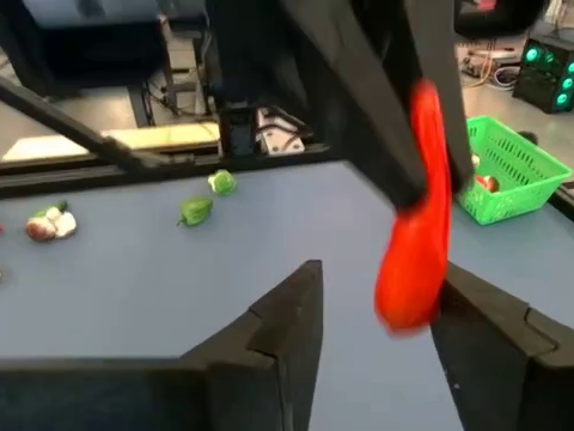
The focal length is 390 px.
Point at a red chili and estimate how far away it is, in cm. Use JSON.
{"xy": [420, 216], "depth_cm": 8.0}
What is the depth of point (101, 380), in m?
0.04
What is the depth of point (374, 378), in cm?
28.4
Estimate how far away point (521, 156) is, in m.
0.48
